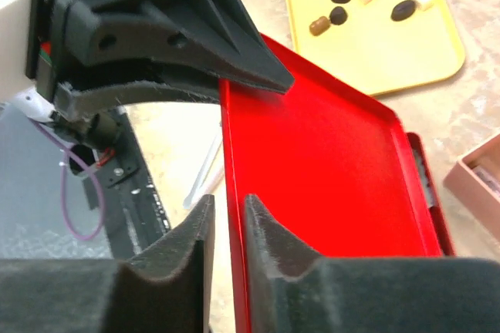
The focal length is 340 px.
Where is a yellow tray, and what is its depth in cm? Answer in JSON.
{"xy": [386, 55], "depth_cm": 49.3}
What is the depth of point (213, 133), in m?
0.563
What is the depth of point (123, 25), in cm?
12.8
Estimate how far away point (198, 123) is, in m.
0.579
